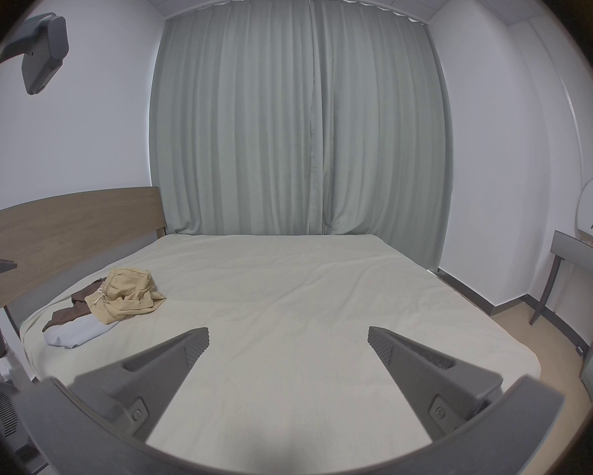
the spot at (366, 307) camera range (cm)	53.9
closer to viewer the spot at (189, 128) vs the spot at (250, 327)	spot at (250, 327)
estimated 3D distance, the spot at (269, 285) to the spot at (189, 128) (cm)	150.4
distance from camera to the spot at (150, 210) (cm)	119.6
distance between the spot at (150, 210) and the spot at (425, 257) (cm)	261.4
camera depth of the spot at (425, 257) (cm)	149.6
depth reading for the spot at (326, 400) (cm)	25.4
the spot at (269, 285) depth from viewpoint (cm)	68.0
